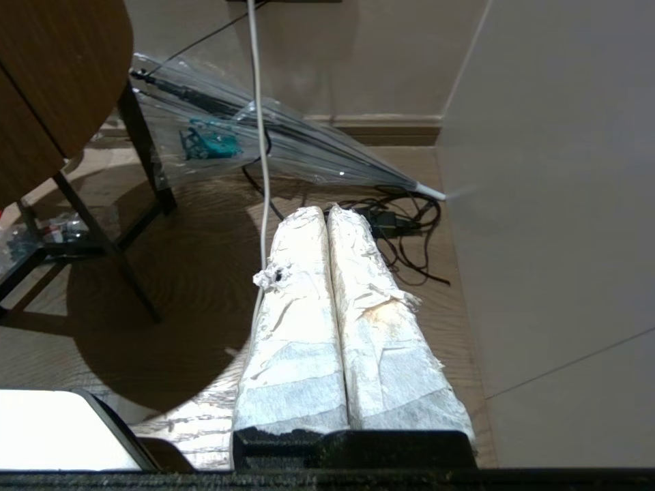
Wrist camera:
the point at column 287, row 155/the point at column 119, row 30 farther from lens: point at column 287, row 155
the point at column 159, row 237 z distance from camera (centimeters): 80.1
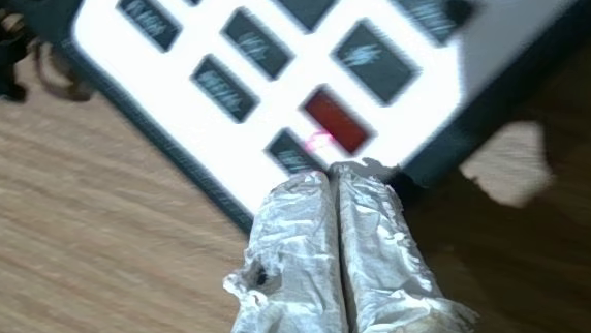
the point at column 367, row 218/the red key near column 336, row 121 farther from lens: red key near column 336, row 121
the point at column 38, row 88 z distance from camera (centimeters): 18.8
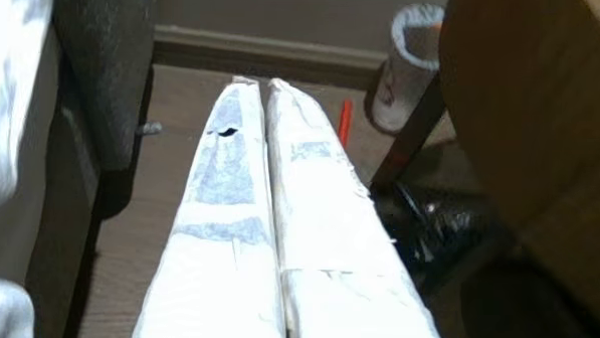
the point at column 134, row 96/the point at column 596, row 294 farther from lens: point at column 134, row 96
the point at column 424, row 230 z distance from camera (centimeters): 91.8
